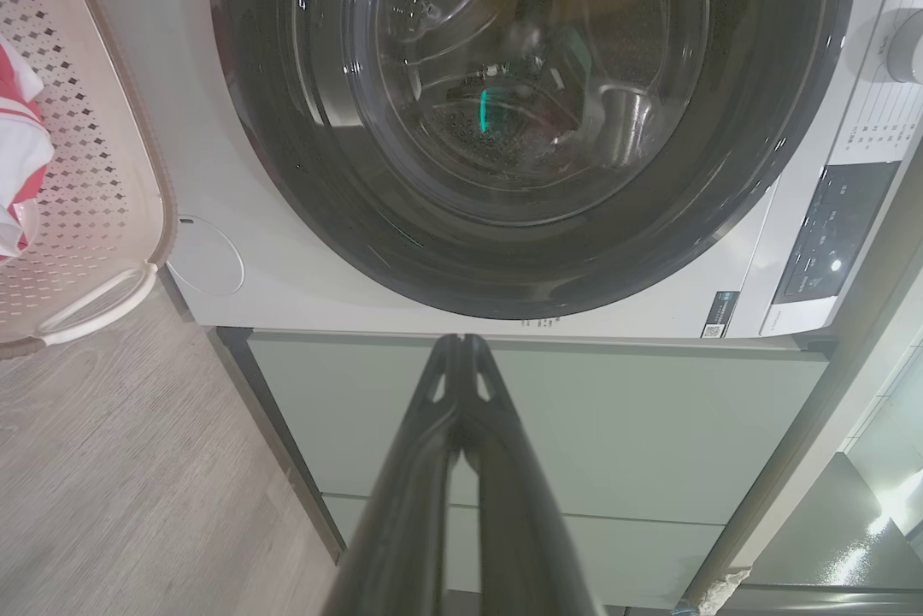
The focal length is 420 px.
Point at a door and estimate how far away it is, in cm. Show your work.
Location: (696, 240)
Opposite edges: (259, 159), (790, 159)
Size in the image = 790 − 259 = 531 px
Physical size ≈ 48.1 cm
Distance from the camera = focal length × physical size / size in the image = 420 × 48.1 / 531 = 38.0 cm
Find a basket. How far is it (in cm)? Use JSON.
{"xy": [109, 206], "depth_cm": 40.7}
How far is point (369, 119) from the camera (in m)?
0.432
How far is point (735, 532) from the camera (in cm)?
79.1
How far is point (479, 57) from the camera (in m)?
0.405
